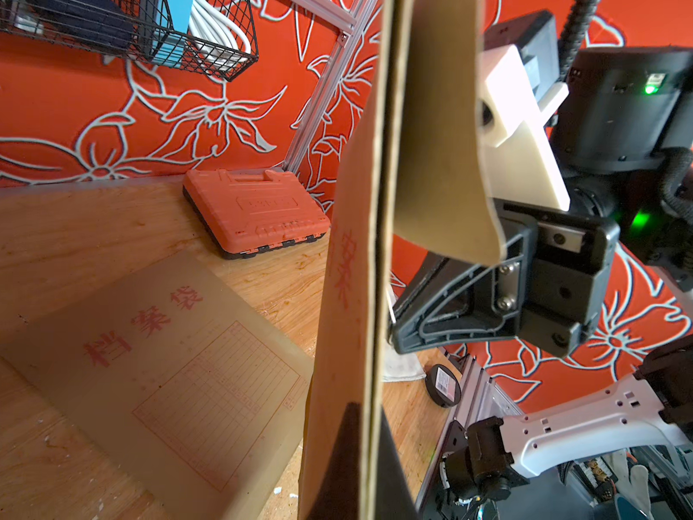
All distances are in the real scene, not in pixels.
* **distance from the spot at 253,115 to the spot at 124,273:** 42cm
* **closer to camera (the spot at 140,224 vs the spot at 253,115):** The spot at 140,224
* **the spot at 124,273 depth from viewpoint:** 46cm
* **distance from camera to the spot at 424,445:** 53cm
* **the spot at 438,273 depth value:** 16cm
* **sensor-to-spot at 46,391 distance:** 34cm
